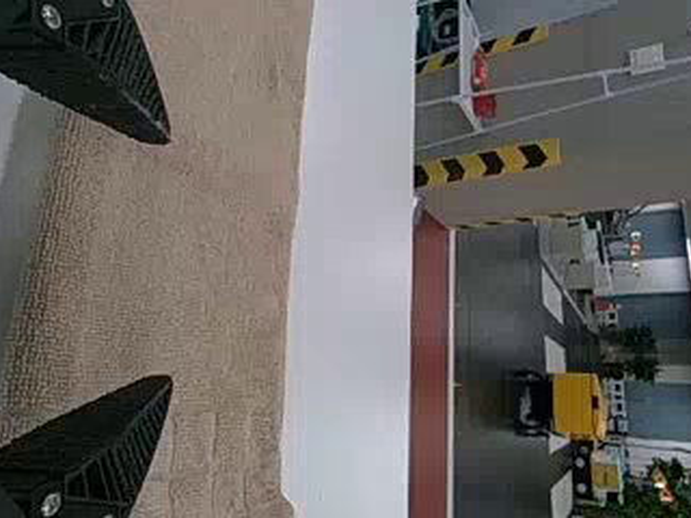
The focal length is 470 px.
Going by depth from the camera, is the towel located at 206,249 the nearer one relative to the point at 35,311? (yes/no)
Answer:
no
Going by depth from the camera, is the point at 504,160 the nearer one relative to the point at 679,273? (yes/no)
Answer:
yes
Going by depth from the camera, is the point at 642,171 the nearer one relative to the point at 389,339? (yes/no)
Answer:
no
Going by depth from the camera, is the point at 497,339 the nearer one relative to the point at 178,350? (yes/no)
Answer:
no
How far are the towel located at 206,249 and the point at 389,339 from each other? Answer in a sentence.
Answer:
A straight line from the towel located at 206,249 to the point at 389,339 would be 0.25 m long.
